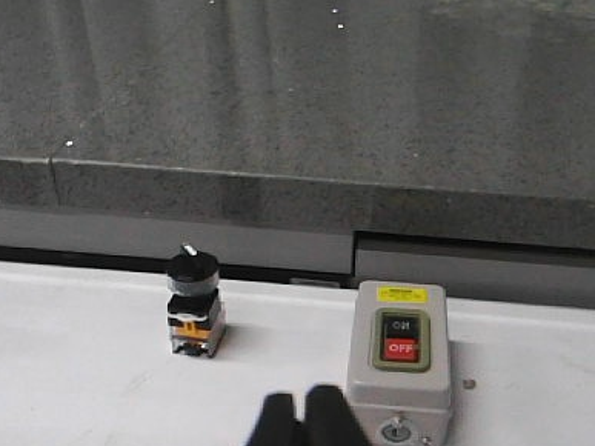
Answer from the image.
I need to know which is nearer the camera, the surface at (394, 362) or the surface at (438, 216).
the surface at (394, 362)
Compared with the surface at (93, 303), is the surface at (320, 83) closer to the camera? True or false?
false
What's the distance from my viewpoint to the surface at (142, 328), in centimeters? Roughly is fine.
52 cm
Looking at this photo, is the surface at (578, 42) farther from the camera than the surface at (540, 174)? True or false?
true
If you stretched a string from the surface at (142, 328) straight to the surface at (540, 174), how long would it be, in centimeters? Roughly is fine.
29 cm
